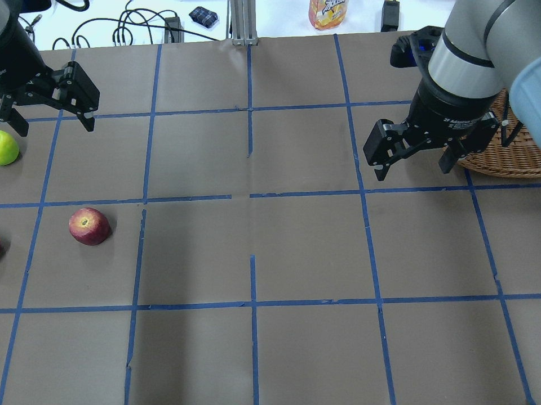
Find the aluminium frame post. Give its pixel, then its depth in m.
(242, 12), 0.975 m
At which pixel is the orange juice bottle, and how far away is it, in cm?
(322, 13), 114.1 cm
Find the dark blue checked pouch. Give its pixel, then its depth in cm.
(205, 17), 120.8 cm
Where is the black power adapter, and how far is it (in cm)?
(389, 13), 115.8 cm
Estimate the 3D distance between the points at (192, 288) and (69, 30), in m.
0.942
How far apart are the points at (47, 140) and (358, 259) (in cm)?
79.5
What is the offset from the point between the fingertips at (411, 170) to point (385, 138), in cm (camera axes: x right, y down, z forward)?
-6.9, -3.1, -9.0
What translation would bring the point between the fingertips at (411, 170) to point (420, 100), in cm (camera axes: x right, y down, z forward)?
-4.4, -6.6, -12.5
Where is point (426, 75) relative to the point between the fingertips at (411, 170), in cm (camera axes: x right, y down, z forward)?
-4.6, -8.7, -14.6
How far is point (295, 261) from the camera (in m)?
0.820
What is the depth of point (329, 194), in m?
0.873
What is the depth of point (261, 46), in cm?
106.0
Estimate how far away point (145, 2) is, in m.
1.287
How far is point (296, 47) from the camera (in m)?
1.053
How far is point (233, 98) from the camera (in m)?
0.996
